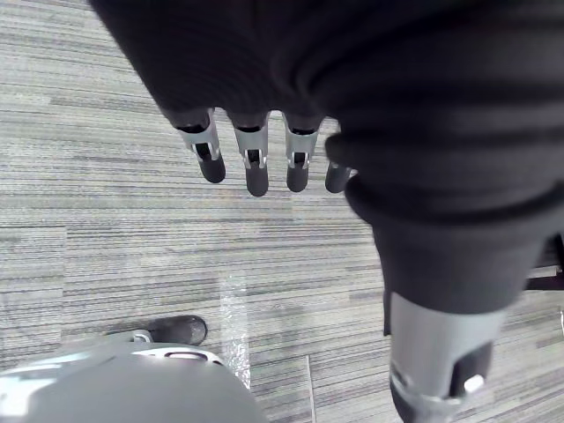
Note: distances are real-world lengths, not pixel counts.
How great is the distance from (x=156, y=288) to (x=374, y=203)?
0.541 meters

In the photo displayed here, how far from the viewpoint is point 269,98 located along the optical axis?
0.278 feet

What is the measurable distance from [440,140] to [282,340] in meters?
0.590

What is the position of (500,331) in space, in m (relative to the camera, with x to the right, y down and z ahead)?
(0.649, 0.344, 0.821)

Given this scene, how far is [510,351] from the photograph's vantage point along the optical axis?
2.698 feet

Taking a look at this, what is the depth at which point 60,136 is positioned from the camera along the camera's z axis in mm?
509

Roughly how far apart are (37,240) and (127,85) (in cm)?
34.7

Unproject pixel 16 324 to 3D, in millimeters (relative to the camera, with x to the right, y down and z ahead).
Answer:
(-458, 176, 443)

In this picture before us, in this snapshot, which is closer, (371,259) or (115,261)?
(115,261)

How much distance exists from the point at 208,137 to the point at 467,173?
11.7 cm

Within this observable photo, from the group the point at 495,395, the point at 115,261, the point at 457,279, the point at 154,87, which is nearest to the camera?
the point at 457,279

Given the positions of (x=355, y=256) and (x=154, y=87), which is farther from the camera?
(x=355, y=256)

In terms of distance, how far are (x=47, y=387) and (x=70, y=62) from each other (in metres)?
0.605

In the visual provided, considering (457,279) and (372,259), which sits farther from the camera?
(372,259)

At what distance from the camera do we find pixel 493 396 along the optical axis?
0.759 meters

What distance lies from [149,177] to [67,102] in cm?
20.8

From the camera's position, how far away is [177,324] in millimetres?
513

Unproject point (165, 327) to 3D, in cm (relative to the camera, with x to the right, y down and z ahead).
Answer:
(-23.4, 20.3, 50.6)

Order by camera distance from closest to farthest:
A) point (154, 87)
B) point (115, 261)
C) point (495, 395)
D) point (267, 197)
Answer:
point (154, 87)
point (115, 261)
point (267, 197)
point (495, 395)

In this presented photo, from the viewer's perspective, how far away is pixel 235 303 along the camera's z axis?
55.2cm

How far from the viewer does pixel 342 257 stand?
25.71 inches

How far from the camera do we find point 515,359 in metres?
0.827

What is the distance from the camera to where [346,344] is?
2.054 ft
